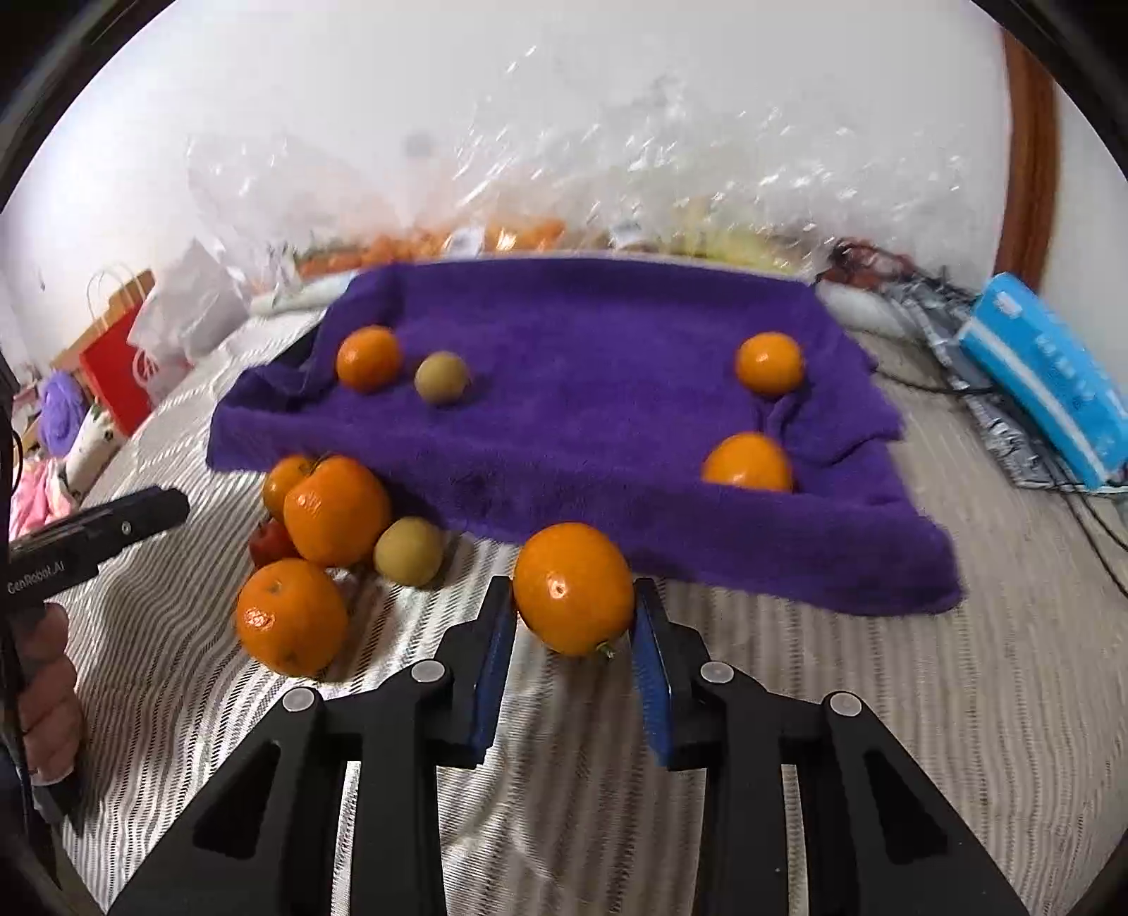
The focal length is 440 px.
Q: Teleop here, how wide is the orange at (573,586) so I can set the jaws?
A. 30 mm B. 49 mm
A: A
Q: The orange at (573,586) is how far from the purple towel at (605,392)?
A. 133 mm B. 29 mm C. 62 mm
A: A
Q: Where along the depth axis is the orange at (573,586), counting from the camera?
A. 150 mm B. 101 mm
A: B
